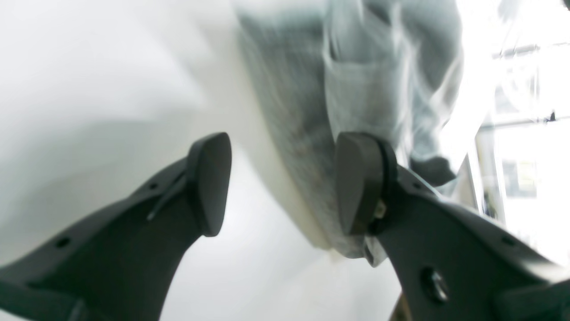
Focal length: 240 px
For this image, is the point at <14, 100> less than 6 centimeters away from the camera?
no
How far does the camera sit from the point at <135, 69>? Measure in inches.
4.3 inches
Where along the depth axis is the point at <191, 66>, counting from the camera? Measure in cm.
12.5 centimeters
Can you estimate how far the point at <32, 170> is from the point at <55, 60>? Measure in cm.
4.3 centimeters
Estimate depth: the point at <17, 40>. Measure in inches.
3.4 inches
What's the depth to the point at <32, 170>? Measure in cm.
8.8 centimeters
